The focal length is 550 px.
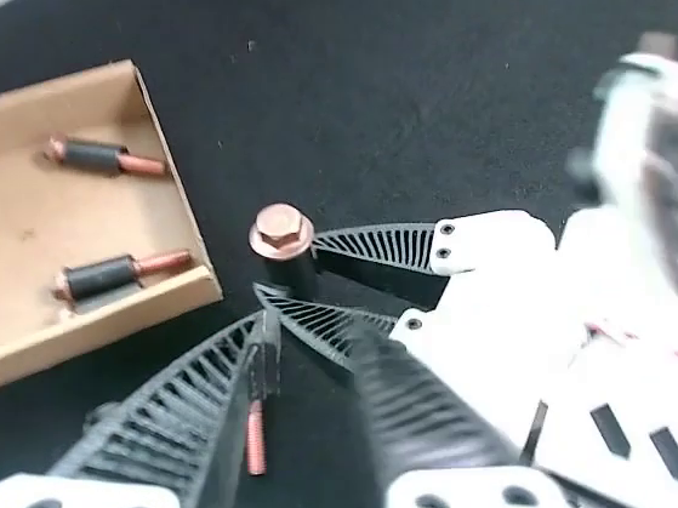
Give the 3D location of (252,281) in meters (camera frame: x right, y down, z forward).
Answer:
(-0.052, 0.017, 0.332)

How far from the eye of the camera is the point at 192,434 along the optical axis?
9.1 centimetres

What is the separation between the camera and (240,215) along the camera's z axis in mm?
352

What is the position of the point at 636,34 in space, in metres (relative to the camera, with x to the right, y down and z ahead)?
(0.227, -0.168, 0.419)

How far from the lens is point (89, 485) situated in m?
0.08

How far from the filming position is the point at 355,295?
12.79 inches

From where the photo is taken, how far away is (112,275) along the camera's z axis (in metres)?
0.33

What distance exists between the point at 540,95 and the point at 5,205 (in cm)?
37.7

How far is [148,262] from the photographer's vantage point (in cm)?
33.2

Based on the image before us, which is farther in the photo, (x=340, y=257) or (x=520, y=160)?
(x=520, y=160)

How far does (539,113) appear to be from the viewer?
1.260ft

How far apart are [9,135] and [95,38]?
0.384 ft

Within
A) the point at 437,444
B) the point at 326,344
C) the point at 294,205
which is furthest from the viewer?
the point at 294,205

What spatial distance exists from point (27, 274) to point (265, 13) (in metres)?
0.27

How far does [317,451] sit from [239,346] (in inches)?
7.51

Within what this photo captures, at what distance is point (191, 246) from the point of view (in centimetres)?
34.4

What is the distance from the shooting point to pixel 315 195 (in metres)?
0.36

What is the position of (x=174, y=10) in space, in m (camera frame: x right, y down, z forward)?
(-0.135, -0.200, 0.447)

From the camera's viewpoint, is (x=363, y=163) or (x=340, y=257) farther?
(x=363, y=163)

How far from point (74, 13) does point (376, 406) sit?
0.48 metres

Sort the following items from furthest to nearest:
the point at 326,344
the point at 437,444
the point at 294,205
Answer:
the point at 294,205 → the point at 326,344 → the point at 437,444

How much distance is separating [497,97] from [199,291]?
24.8 centimetres

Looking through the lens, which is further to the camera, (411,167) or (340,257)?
(411,167)
